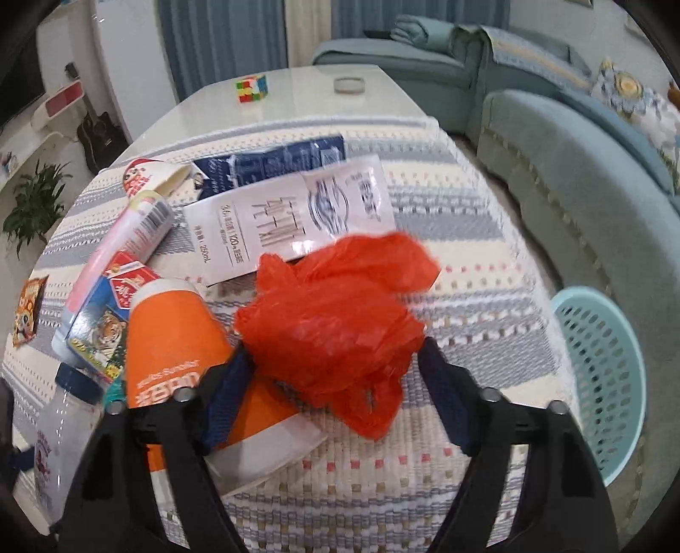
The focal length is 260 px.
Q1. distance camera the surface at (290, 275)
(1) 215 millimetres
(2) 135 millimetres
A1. (2) 135 millimetres

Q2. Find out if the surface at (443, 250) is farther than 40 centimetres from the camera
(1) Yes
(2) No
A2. (2) No

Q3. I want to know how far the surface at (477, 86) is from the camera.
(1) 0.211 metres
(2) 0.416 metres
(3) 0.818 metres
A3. (3) 0.818 metres

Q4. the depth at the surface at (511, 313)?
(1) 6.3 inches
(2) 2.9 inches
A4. (1) 6.3 inches

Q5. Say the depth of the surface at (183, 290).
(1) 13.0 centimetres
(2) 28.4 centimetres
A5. (1) 13.0 centimetres

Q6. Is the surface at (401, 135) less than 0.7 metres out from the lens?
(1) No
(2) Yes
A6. (2) Yes

